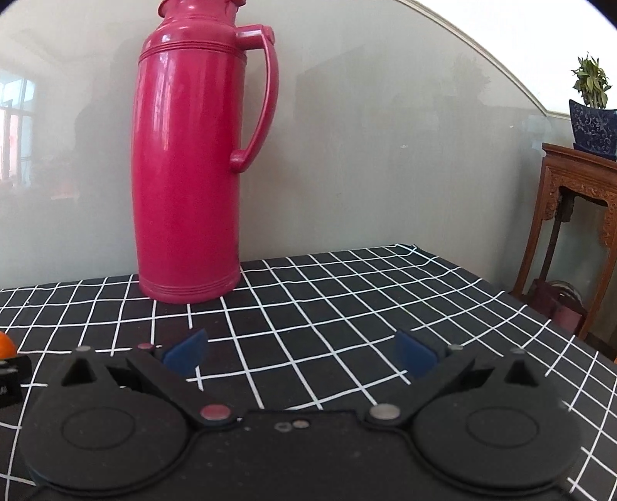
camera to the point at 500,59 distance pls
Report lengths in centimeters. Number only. 54.3
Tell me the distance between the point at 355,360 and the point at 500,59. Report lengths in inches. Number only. 37.5
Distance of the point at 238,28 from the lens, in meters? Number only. 0.227
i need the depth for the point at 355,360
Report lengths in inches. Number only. 9.2
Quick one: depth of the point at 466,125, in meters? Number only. 0.561
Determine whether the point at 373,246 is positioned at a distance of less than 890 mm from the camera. yes
